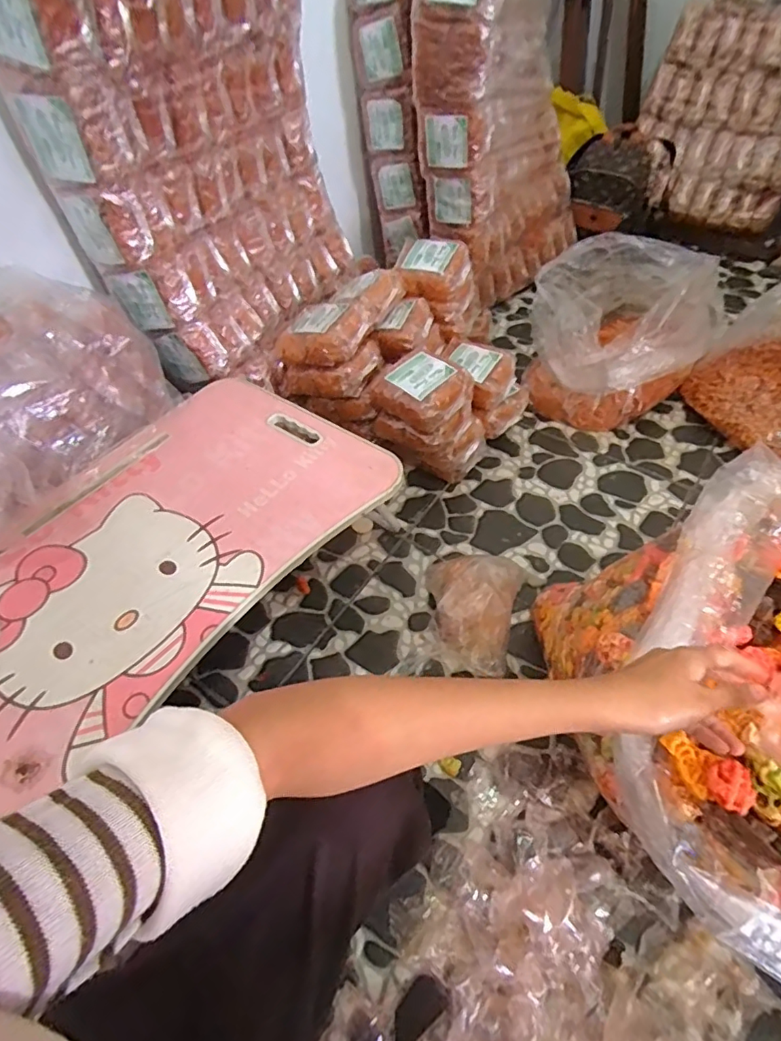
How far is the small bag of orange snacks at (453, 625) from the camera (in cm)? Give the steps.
Endpoints: (391, 672), (520, 567)
Real size ≈ 25.7 cm
Size in the image = √((520 − 391)² + (672 − 567)²) = 166 px
Focal length ≈ 520 px
Depth = focal length × real size / size in the image = 520 × 25.7 / 166 = 80.5 cm
